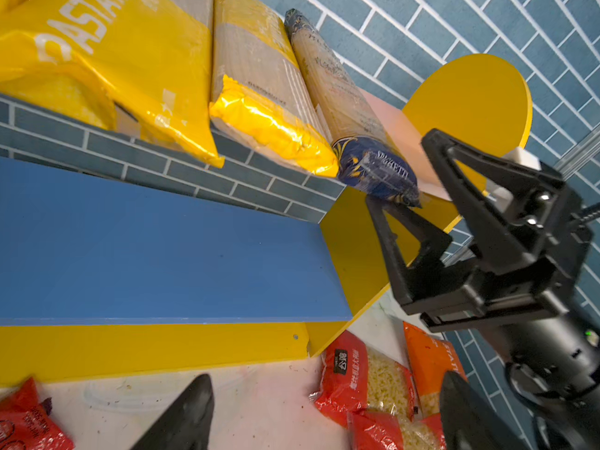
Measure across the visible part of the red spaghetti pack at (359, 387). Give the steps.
Real size ≈ 18.3 cm
Edge pixels: (323, 365), (408, 418)
Size in pixels = √((408 − 323)² + (418 − 365)²) = 100 px
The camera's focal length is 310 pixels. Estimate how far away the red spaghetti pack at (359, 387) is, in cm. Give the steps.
Distance from the camera = focal length × real size / size in pixels = 310 × 18.3 / 100 = 56.7 cm
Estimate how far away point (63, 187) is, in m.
0.396
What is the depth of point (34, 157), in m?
0.507
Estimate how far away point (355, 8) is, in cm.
46.1
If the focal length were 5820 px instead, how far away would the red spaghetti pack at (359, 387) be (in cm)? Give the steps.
Distance from the camera = focal length × real size / size in pixels = 5820 × 18.3 / 100 = 1065.1 cm
